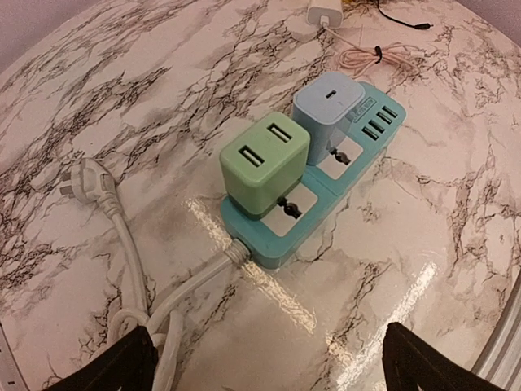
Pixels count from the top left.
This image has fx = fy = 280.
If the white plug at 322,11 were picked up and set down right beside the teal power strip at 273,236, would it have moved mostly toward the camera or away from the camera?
toward the camera
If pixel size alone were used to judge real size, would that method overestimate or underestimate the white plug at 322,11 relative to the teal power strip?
underestimate
